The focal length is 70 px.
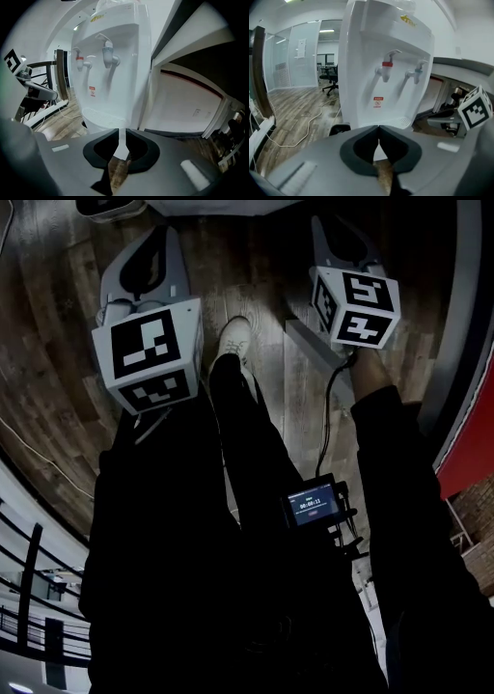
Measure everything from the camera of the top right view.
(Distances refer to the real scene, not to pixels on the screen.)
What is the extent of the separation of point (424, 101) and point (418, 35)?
941 millimetres

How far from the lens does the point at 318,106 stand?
3.258 ft

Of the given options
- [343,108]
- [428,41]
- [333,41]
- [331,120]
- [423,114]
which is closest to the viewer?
[428,41]

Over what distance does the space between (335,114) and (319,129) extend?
0.980 feet

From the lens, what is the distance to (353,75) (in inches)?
5.65

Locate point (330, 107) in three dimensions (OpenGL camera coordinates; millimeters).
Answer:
(-679, -166, -1019)

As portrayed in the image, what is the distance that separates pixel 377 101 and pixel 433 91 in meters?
1.053

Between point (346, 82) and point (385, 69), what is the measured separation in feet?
0.313

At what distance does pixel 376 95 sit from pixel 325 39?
5312 mm

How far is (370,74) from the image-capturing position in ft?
0.579

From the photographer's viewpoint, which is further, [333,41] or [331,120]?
[333,41]

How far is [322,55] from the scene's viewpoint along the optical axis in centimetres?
328.6

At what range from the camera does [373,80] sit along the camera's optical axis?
186 millimetres

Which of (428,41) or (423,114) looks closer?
(428,41)

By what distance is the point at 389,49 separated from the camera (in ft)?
0.498

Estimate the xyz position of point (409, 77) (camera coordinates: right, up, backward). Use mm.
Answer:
(138, 72, -209)

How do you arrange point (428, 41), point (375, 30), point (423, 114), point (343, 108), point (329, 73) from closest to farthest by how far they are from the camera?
point (375, 30), point (428, 41), point (343, 108), point (423, 114), point (329, 73)

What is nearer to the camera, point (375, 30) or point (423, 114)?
point (375, 30)

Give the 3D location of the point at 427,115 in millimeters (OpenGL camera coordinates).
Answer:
(972, -339, -944)

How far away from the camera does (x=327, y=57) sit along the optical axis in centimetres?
340.1

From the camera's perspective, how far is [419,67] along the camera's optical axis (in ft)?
0.495

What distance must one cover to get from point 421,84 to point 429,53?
118 millimetres

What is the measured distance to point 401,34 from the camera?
111mm
